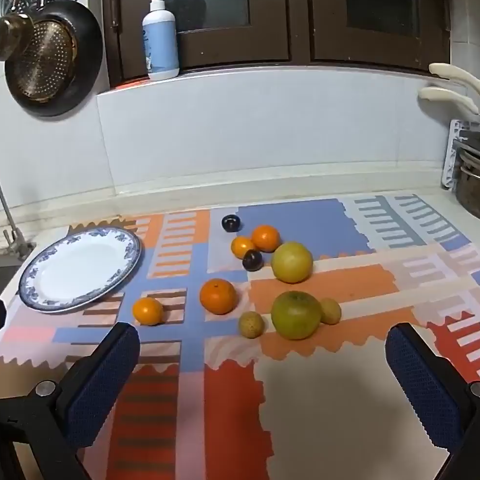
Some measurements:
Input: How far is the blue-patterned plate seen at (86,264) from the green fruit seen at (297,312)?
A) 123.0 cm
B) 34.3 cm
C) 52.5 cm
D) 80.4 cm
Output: B)
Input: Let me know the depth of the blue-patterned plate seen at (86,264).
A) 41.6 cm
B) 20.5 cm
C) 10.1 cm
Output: A)
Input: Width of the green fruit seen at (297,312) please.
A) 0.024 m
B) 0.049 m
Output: B)
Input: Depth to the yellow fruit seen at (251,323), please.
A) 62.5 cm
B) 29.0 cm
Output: B)
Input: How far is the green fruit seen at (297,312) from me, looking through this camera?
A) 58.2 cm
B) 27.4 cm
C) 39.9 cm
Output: B)
